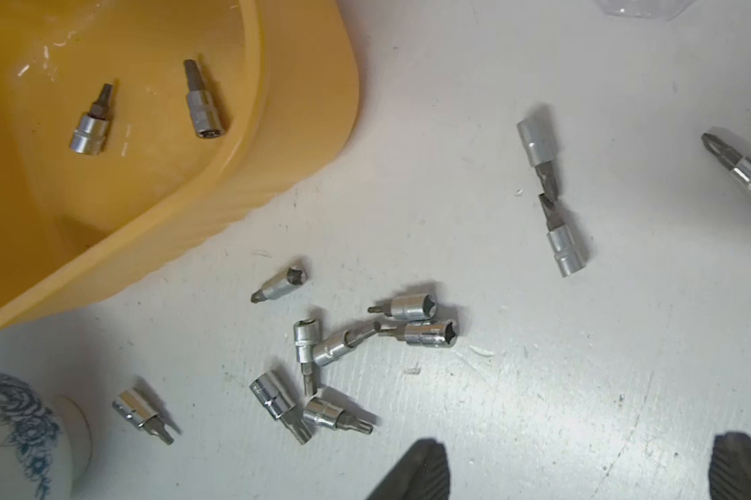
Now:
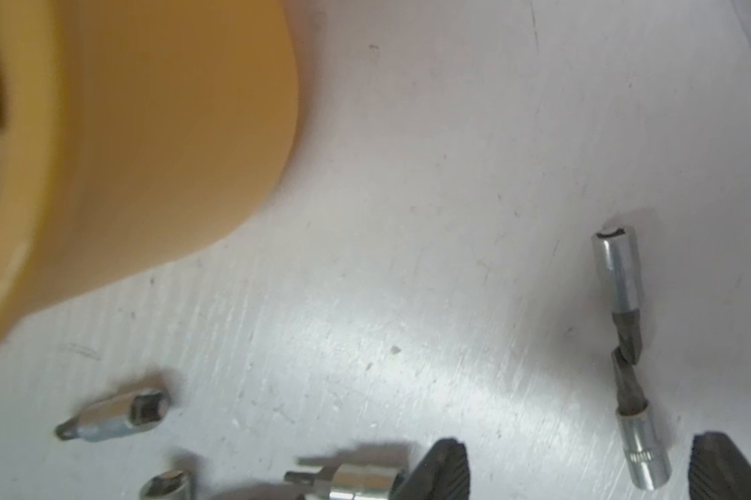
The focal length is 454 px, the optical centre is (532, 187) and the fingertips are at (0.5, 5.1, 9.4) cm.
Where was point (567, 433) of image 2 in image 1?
[524, 257]
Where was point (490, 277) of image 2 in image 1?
[469, 167]
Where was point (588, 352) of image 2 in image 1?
[530, 202]
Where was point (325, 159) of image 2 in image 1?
[375, 116]
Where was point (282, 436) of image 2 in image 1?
[365, 288]
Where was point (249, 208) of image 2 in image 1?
[339, 147]
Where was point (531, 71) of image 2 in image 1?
[477, 40]
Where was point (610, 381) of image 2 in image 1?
[542, 215]
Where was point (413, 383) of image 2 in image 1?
[433, 242]
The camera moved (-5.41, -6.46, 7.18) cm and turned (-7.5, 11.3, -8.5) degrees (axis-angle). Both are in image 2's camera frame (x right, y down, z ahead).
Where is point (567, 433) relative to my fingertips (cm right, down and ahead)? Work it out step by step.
Same point in image 1: (524, 257)
Lens distortion: small
Corrected for the turn = (524, 257) rotated by (7.5, -11.3, 8.5) degrees = (428, 189)
Shift in y = 189 - 433 = -244 px
Pixels from centre = 189 - 187 = 2 px
Depth = (focal length * move down - pixels from centre * move ahead) / shift = (454 * (-6.46) - 2 * 7.18) / (-244) = (-2932.84 - 14.36) / (-244) = -2947.2 / (-244) = 12.1 cm
Right of the camera ≈ 0.9 cm
Down from the camera ≈ 6.2 cm
From the fingertips = (right, down, depth) - fingertips = (0.9, 6.2, 12.1) - (0.5, 5.1, 9.4) = (0.4, 1.1, 2.7) cm
Between the fingers? no
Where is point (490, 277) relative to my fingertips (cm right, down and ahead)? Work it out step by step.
Same point in image 1: (469, 167)
Lens distortion: small
Corrected for the turn = (469, 167) rotated by (7.5, -11.3, 8.5) degrees = (381, 88)
Shift in y = 88 - 277 = -189 px
Pixels from centre = 88 - 187 = -99 px
Depth = (focal length * move down - pixels from centre * move ahead) / shift = (454 * (-6.46) - (-99) * 7.18) / (-189) = (-2932.84 - (-710.82)) / (-189) = -2222.02 / (-189) = 11.8 cm
Right of the camera = (x - centre x) * depth / focal length = (490 - 532) * 11.8 / 454 = -1.1 cm
Down from the camera = (y - centre y) * depth / focal length = (277 - 187) * 11.8 / 454 = 2.3 cm
From the fingertips = (right, down, depth) - fingertips = (-1.1, 2.3, 11.8) - (0.5, 5.1, 9.4) = (-1.6, -2.8, 2.4) cm
Between the fingers? no
